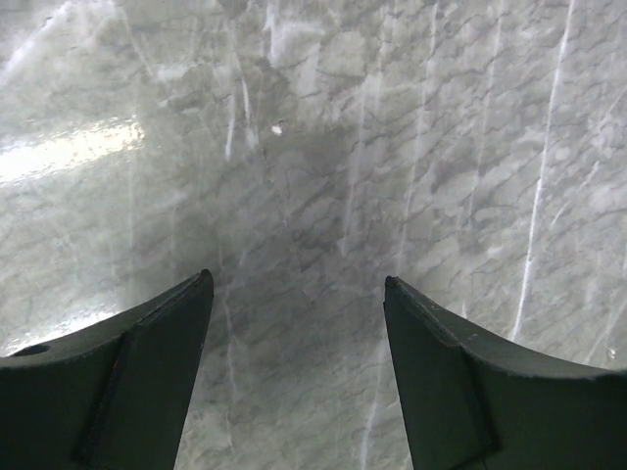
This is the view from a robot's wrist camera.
Prompt: i need the depth for the surface at column 618, row 330
Answer in centimetres. Number only.
Response: 23.4

Prompt: Tell me the distance from the viewpoint to the surface at column 386, row 142. Answer in centimetres. Number only.
Response: 16.7

Prompt: Taking 30 cm as the threshold, is the surface at column 226, row 391 beyond it from the camera?
Response: No.

Prompt: Which has the larger depth value, the surface at column 19, row 319 or the surface at column 361, row 49?
Response: surface at column 361, row 49

